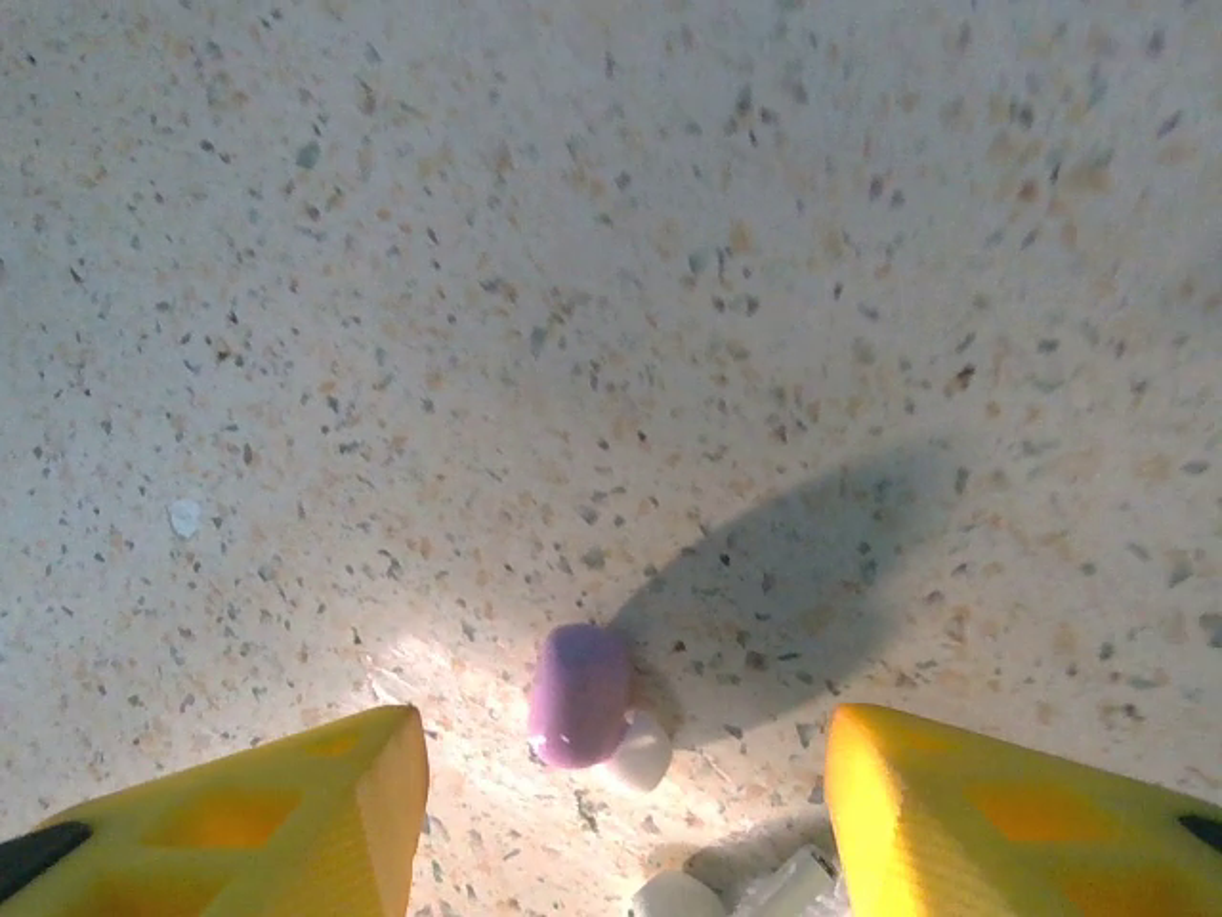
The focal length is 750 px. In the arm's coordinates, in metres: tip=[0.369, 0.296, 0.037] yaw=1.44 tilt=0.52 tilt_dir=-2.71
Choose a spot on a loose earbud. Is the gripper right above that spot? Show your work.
Loose earbud: pixel (581, 692)
Where the gripper would land: (669, 684)
Error right in the image ~ -0.009 m
Error up in the image ~ 0.003 m
Image right, in the arm's axes = (cos(yaw), sin(yaw)) = (cos(1.44), sin(1.44)) = (0.130, 0.991)
Image up, in the arm's axes = (-sin(yaw), cos(yaw)) = (-0.991, 0.130)
Move = error right * image right + error up * image up = -0.009 * (0.130, 0.991) + 0.003 * (-0.991, 0.130) = (-0.004, -0.009) m
Target = tip + move = (0.369, 0.296) + (-0.004, -0.009) = (0.365, 0.287) m
Length of the move = sqrt((-0.004)**2 + (-0.009)**2) = 0.010 m
Lined up (within 0.02 m)? 0.010 < 0.02, so yes
